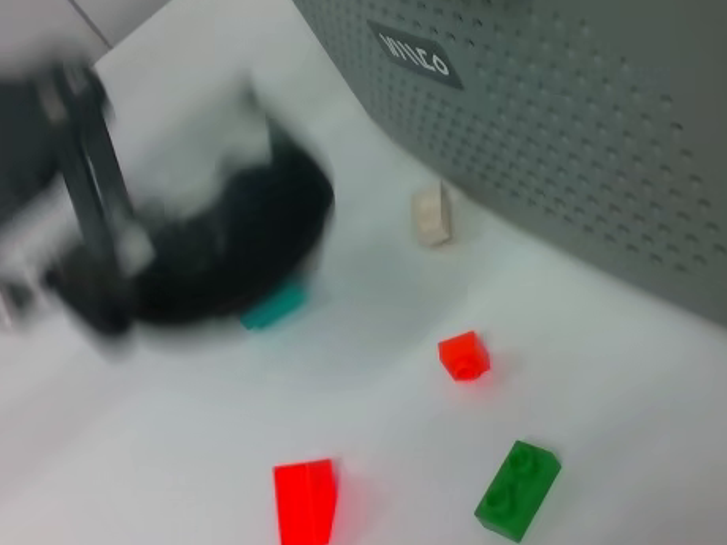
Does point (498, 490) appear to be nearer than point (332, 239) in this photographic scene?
Yes

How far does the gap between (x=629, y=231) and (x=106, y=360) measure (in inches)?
11.69

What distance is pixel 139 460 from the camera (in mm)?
449

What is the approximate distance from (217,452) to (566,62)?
0.242 meters

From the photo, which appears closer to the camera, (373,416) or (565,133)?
(565,133)

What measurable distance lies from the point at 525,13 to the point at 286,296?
0.229m

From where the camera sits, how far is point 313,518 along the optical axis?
0.363 m

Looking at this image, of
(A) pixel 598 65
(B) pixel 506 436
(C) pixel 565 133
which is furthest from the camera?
(B) pixel 506 436

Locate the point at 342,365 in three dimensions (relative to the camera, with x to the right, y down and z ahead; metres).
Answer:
(-0.009, 0.041, 0.424)

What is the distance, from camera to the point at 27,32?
756 millimetres

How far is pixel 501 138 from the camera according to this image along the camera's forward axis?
349 millimetres

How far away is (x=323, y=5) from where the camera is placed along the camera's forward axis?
41.4cm

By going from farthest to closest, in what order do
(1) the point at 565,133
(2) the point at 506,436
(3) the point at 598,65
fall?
(2) the point at 506,436 → (1) the point at 565,133 → (3) the point at 598,65

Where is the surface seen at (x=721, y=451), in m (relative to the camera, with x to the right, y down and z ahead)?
(0.118, 0.059, 0.317)

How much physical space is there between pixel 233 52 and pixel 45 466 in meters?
0.317

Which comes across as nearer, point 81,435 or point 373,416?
point 373,416

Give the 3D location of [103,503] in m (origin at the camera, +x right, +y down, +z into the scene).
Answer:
(-0.118, 0.105, 0.442)

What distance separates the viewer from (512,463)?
1.118 ft

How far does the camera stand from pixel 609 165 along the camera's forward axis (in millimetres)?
301

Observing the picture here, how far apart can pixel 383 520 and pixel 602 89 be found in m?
0.183

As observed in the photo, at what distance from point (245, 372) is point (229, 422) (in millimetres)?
27

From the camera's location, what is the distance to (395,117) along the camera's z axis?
1.476ft

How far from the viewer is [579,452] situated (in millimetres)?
341
